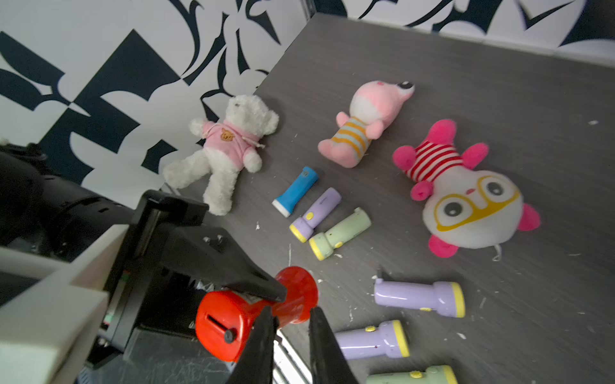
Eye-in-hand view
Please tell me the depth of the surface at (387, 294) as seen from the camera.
34.7cm
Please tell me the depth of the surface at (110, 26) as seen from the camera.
45.6cm
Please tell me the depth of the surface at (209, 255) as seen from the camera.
13.3cm
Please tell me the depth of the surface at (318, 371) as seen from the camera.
7.1cm
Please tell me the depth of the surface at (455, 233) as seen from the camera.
31.3cm
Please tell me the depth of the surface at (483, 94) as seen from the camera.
42.8cm
